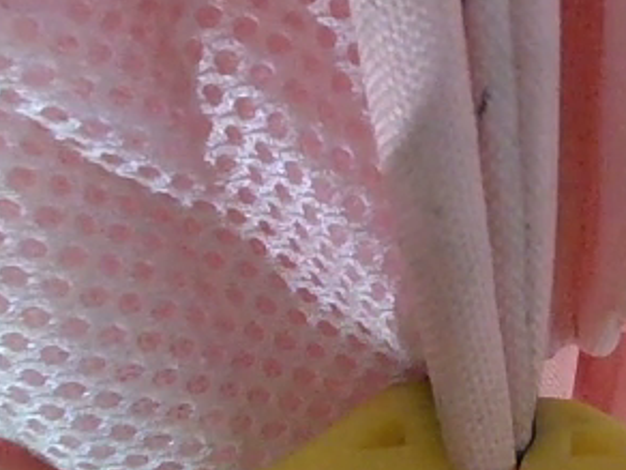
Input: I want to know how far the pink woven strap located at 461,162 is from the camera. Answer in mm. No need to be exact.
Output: ~66 mm
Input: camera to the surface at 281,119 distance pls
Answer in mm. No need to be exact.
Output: ~92 mm
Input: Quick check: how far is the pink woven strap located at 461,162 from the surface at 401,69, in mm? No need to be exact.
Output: ~9 mm
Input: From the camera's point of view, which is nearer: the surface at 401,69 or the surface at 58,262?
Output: the surface at 401,69
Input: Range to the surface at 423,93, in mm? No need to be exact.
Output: ~64 mm
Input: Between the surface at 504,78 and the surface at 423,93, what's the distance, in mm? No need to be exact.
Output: ~9 mm
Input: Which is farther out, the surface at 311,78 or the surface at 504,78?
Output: the surface at 311,78
